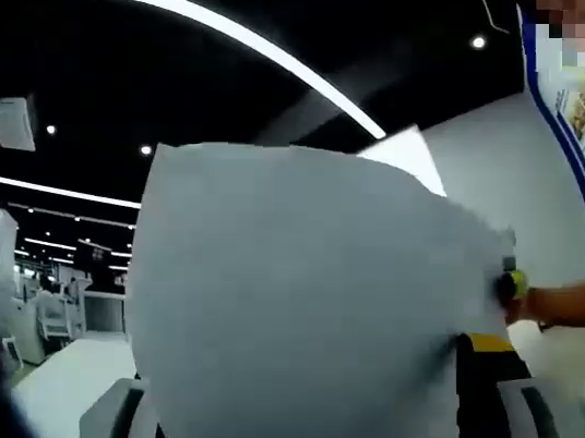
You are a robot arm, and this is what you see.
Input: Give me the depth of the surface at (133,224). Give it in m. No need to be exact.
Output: 4.47 m.
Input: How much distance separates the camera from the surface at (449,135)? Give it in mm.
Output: 2101 mm.
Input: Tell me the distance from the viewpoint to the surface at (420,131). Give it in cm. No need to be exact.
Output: 240 cm.
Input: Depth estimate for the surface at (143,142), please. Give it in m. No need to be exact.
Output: 2.39 m.
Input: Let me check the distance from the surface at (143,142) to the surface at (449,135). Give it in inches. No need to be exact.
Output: 147 in.
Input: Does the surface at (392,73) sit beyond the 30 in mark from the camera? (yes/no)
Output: Yes.
